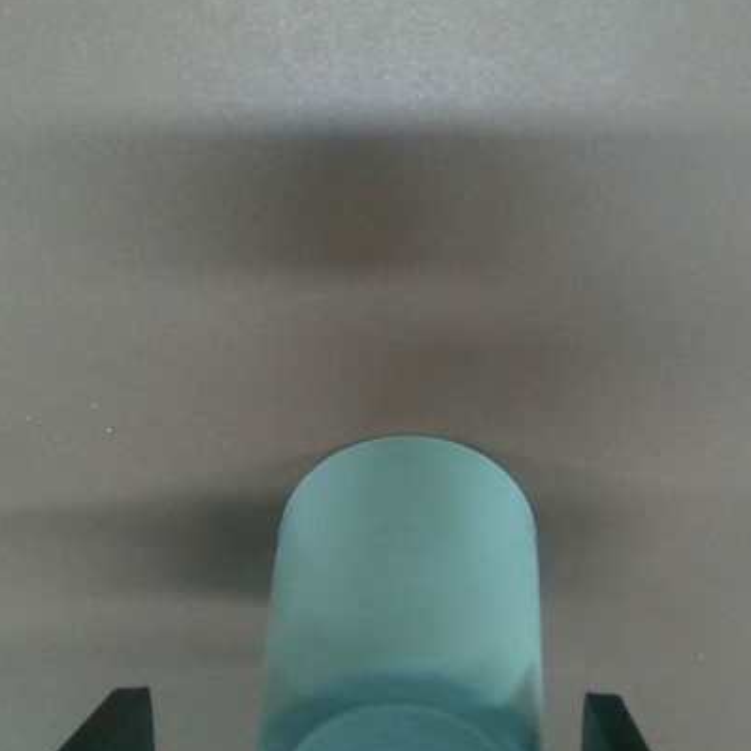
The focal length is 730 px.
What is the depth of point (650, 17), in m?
0.16
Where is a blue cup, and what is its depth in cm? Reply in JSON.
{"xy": [400, 729], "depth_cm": 13.4}
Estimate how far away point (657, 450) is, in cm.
20.4
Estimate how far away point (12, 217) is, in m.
0.18
